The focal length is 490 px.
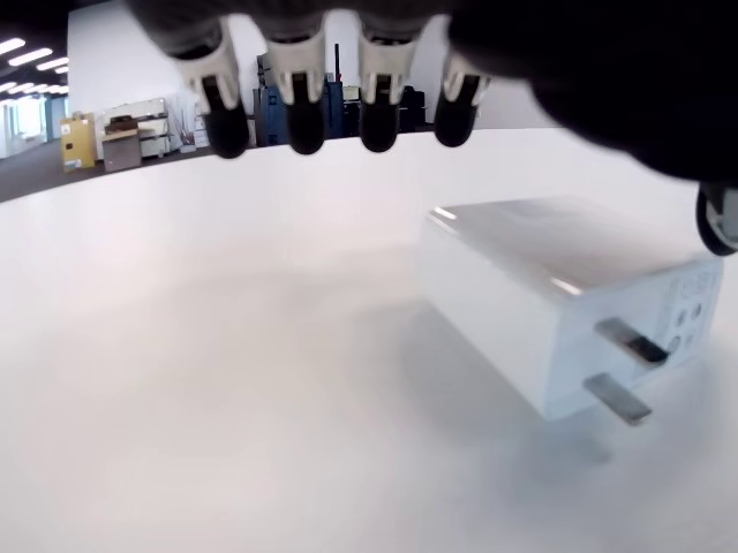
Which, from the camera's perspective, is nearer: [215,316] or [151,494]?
[151,494]

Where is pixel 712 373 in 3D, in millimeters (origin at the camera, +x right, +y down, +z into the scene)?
(92, 26, 99)

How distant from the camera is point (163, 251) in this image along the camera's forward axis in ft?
0.643

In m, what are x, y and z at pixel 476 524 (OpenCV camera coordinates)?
(0.018, 0.040, 0.068)

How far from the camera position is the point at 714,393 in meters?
0.091

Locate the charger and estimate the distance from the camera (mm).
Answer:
(555,300), 80 mm

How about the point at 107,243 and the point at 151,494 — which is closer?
the point at 151,494

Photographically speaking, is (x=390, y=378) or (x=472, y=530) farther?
(x=390, y=378)

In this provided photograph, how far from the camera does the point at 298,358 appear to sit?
0.115 metres

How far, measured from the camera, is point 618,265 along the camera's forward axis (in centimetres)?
8.7

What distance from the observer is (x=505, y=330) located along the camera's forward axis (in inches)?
3.79

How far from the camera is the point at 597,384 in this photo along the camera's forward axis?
0.279 ft

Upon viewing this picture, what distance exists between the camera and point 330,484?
77 millimetres

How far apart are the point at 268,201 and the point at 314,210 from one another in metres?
0.037

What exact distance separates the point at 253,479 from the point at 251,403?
0.023 m

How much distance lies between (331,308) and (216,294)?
4.1 cm

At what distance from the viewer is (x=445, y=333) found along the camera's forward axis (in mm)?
124

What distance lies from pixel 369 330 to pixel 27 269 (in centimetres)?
18.1
